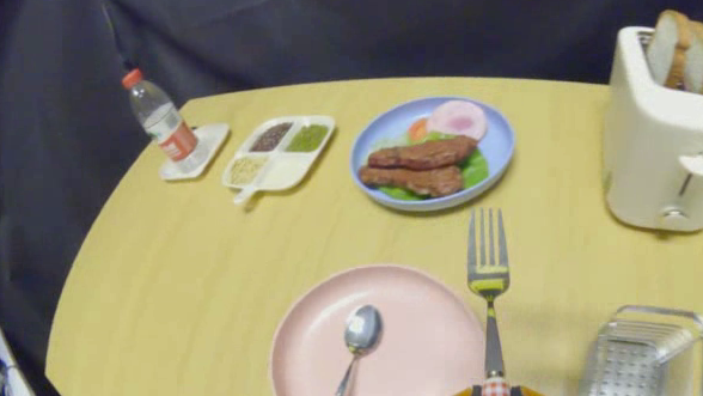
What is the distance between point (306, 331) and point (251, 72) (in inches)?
29.76

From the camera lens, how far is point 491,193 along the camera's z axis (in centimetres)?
40.6

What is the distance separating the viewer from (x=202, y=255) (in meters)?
0.493

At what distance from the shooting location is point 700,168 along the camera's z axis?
20.9 cm

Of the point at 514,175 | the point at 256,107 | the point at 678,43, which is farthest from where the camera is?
the point at 256,107

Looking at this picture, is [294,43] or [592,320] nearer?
[592,320]

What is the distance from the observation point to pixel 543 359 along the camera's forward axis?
0.259 metres

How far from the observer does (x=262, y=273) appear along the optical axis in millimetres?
434

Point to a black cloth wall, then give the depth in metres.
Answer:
[478,1], 0.584 metres

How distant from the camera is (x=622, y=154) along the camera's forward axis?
0.281 meters

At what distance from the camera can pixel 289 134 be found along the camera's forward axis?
58.4cm

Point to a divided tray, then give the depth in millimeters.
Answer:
[279, 151], 561 millimeters

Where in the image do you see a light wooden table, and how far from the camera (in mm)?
[191, 288], 461 mm

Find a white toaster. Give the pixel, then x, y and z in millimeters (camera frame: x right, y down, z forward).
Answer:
(680, 139), at (244, -60, 213)

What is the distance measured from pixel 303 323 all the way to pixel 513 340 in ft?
0.636

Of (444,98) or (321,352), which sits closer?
(321,352)

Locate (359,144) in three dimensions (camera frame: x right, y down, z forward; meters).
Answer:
(0.007, -0.078, 0.495)

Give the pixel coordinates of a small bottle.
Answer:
(159, 115)

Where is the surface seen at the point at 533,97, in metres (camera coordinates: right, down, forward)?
(0.258, -0.179, 0.511)

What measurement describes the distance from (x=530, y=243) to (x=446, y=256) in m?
0.085

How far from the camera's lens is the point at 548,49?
59.8cm

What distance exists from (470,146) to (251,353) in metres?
0.358
